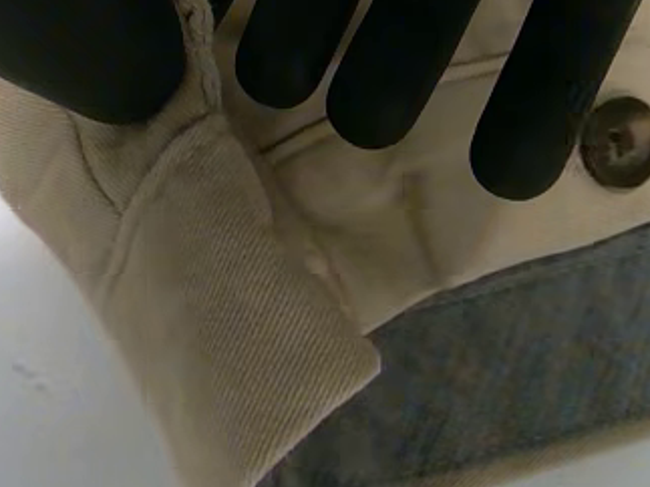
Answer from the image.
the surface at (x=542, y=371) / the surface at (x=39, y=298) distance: 10.0 cm.
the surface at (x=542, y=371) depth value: 16.7 cm.
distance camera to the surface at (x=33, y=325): 14.2 cm.
